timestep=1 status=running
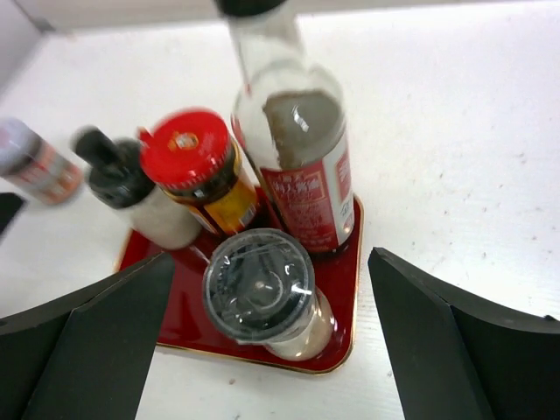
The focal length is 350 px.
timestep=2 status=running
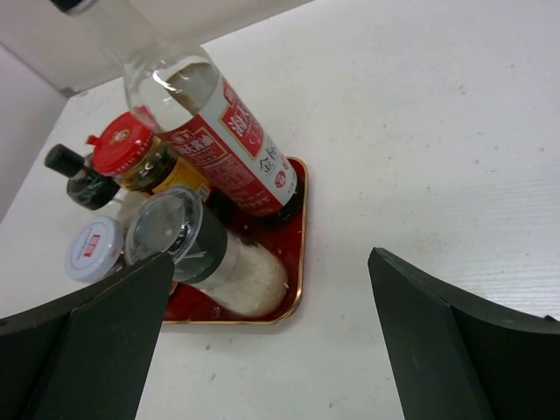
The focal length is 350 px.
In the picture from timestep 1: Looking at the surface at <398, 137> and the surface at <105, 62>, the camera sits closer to the surface at <398, 137>.
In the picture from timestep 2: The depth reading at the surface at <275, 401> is 27 cm.
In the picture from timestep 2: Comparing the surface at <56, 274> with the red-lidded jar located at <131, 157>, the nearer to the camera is the red-lidded jar located at <131, 157>.
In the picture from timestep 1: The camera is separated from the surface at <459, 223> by 31 cm.
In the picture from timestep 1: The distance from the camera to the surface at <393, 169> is 35 cm.
